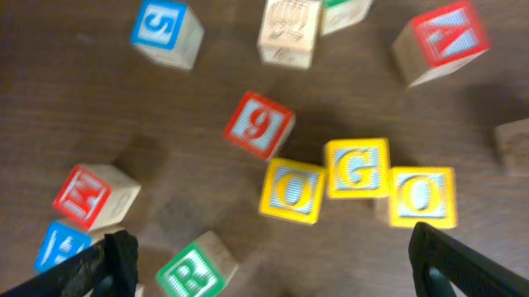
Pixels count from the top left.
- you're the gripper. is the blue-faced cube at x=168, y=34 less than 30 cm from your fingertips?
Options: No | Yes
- Yes
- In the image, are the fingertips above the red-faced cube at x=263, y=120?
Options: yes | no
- no
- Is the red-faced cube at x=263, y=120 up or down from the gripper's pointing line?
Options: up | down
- up
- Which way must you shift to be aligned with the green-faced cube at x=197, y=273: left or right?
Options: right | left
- left
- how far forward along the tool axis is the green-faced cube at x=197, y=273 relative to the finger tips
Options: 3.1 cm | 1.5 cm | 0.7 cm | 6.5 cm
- 3.1 cm
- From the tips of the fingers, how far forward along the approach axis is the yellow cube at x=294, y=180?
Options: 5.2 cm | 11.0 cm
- 5.2 cm
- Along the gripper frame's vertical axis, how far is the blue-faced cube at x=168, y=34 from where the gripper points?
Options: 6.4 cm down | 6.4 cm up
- 6.4 cm up
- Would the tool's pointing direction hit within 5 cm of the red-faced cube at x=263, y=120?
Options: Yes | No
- Yes
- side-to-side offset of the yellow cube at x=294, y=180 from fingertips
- 1.7 cm to the right
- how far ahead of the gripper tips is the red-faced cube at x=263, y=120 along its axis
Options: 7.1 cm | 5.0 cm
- 7.1 cm
